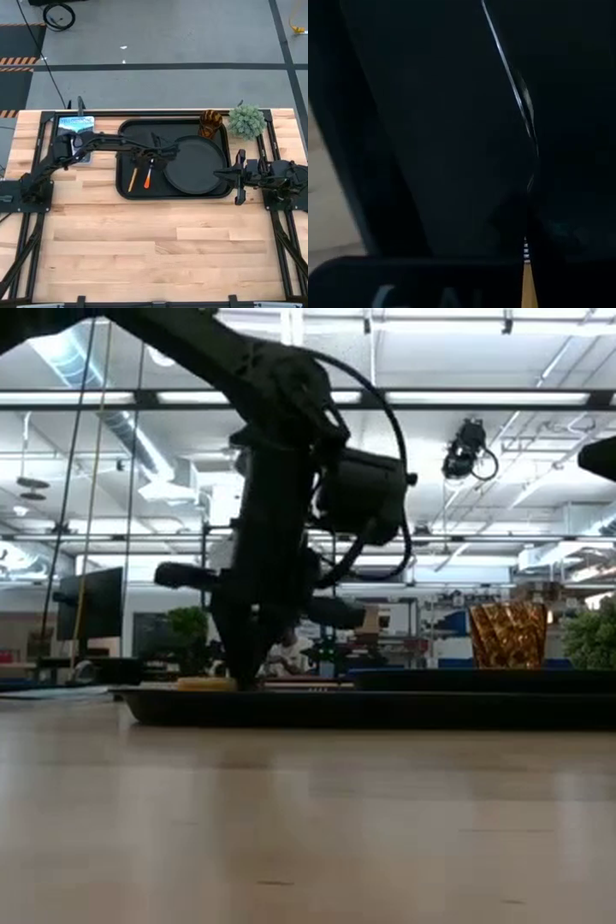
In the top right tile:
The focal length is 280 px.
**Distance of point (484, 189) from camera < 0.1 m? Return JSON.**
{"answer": false}

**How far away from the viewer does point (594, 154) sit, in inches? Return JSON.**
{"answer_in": 4.4}

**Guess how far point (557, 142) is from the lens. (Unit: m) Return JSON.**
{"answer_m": 0.117}

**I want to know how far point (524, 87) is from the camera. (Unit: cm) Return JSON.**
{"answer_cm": 11.9}

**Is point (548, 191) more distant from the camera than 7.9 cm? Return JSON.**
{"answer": true}

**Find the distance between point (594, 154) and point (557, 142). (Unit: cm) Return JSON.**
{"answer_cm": 1.6}

